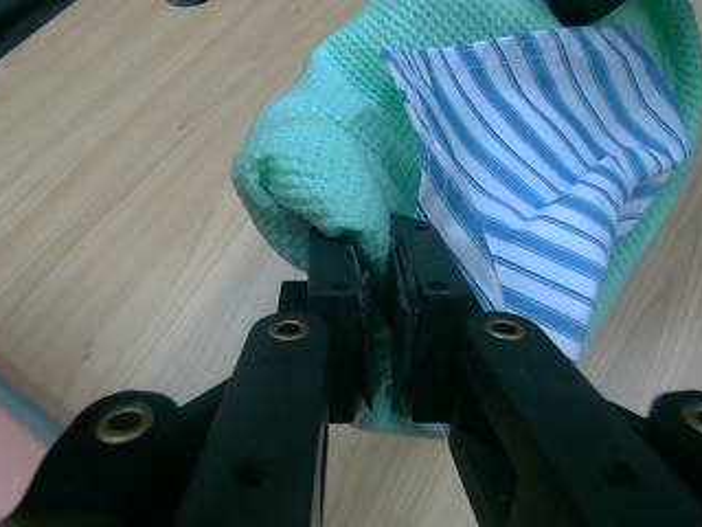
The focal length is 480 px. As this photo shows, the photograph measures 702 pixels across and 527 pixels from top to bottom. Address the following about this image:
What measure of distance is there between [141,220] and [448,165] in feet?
0.71

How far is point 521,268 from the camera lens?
0.391 feet

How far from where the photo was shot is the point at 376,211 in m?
0.10

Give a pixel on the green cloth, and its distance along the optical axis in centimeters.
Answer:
(332, 165), 9.7 centimeters

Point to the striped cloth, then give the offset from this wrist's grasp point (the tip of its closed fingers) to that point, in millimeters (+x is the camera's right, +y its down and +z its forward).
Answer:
[538,165], offset (45, -33, 18)

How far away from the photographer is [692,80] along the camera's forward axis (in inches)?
6.13

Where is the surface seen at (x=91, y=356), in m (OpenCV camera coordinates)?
(-0.135, 0.049, 0.241)

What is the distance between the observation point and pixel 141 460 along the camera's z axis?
5.3 cm

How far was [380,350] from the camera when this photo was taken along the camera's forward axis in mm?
98

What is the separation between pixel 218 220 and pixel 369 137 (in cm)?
17.5

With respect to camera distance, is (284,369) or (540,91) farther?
(540,91)

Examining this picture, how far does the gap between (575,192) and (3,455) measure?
26.5 centimetres

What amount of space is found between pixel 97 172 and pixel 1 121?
10.0 centimetres

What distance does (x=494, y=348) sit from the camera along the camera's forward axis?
0.07m

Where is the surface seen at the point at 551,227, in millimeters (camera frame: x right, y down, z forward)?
(51, -9, 124)

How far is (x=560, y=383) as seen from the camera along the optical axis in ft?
0.20

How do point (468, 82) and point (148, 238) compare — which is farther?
point (148, 238)

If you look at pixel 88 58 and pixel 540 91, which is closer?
pixel 540 91

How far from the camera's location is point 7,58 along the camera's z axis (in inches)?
14.18
